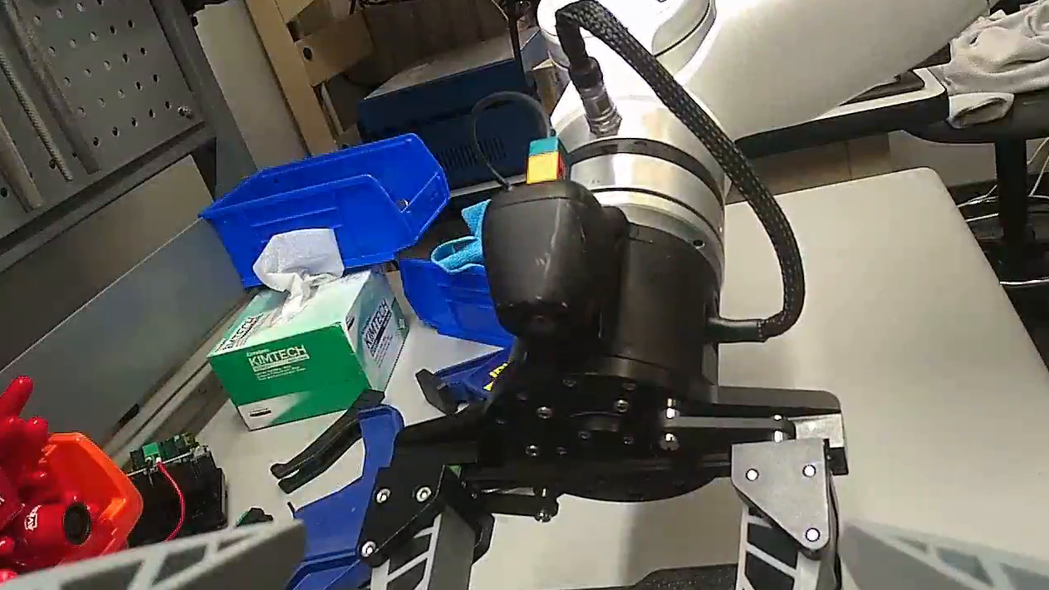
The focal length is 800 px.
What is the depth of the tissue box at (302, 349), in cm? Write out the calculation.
Physical size ~ 16.3 cm
Edge pixels: (211, 369), (408, 327)
Size in pixels = sqrt((408 - 211)**2 + (369 - 327)**2) = 201 px
Distance = focal length * physical size / size in pixels = 800 * 16.3 / 201 = 64.9 cm
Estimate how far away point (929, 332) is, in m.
0.51
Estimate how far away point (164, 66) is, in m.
0.70
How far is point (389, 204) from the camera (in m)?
0.65
